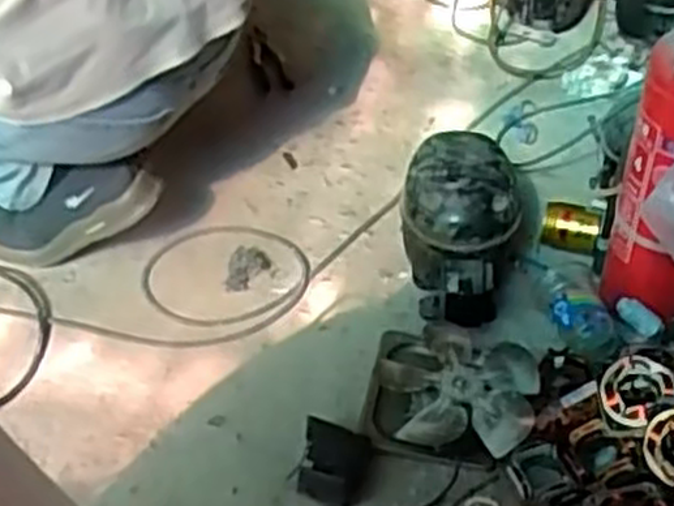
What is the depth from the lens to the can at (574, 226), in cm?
133.9
